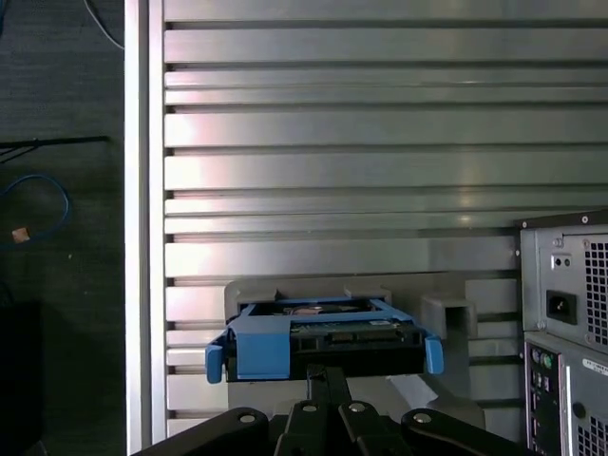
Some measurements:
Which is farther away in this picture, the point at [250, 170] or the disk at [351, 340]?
the point at [250, 170]
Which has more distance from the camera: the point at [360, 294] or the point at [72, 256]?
the point at [72, 256]
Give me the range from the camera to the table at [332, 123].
35.0 centimetres
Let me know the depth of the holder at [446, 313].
32.7 centimetres
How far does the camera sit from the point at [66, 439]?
113.9 centimetres
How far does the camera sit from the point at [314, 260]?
34.5 centimetres
